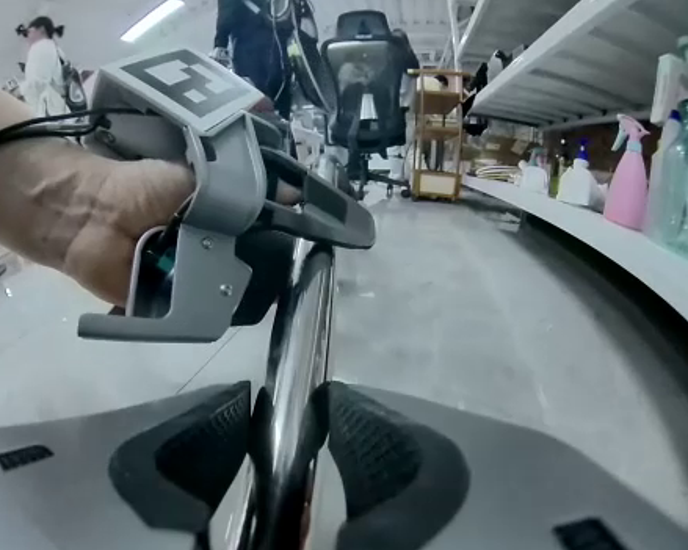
How much farther from the viewer is the office chair at 362,74 than pixel 204,289? Roughly is fine. Say it as you would aloud. Write 'n/a' for anything that's not in the picture. One thousand sixty-eight millimetres.
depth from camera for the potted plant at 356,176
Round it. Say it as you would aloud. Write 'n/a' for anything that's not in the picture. n/a
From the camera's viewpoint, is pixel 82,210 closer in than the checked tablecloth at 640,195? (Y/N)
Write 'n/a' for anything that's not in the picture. n/a
